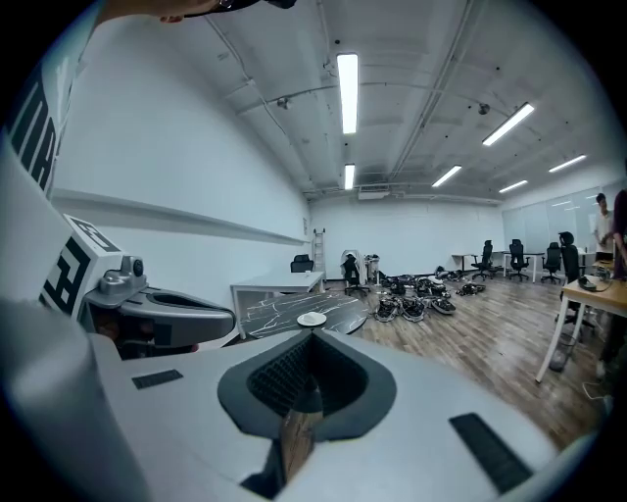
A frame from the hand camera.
Question: What's the depth of the plate near (313, 320) in this frame?
Answer: 2.4 feet.

Question: What is the depth separation between the spot at pixel (312, 293) and the spot at pixel (441, 277), the farther of the two?
Answer: 7.8 feet.

Question: Is distance camera to the spot at pixel (324, 224) smaller than 20 feet? Write 1 for yes and 0 for no.
Answer: 1

Question: How far is the spot at pixel (340, 172) from me, looking through this camera?
Answer: 12.1 feet.

Question: what depth is the spot at pixel (376, 186) at
Answer: 13.9 feet.

